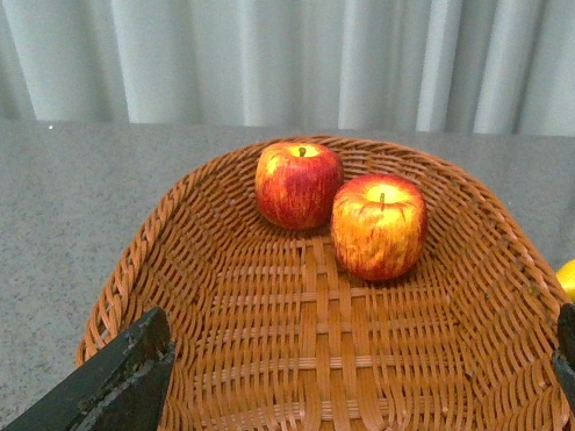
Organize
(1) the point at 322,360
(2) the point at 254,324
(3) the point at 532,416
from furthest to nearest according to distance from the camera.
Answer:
(2) the point at 254,324 → (1) the point at 322,360 → (3) the point at 532,416

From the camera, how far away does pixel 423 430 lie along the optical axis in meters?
0.231

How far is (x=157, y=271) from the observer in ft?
0.931

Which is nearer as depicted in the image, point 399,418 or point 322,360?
point 399,418

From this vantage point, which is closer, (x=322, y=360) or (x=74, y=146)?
(x=322, y=360)

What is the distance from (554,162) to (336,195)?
0.373m

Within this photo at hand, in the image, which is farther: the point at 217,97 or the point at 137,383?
the point at 217,97

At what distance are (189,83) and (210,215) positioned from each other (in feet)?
1.205

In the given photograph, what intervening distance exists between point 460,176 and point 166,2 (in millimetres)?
451

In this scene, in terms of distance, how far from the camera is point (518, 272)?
25.8 centimetres

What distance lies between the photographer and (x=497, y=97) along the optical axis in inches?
24.32

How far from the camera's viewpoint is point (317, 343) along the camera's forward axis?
28.5 centimetres

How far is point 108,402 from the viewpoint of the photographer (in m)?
0.077

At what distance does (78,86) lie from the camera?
26.50 inches

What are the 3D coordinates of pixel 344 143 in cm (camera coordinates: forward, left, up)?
(41.8, -5.2, 6.5)

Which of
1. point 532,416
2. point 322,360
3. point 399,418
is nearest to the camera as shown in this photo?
point 532,416

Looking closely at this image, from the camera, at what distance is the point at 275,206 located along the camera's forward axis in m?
0.352

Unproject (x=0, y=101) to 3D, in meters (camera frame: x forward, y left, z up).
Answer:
(0.709, 0.427, 0.170)

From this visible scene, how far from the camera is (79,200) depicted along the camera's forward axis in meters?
0.474

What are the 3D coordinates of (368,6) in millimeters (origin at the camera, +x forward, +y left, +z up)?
(573, -102, 262)

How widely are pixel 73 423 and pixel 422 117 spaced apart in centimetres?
63.9

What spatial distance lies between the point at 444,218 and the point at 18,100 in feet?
2.173

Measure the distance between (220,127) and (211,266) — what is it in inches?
14.23
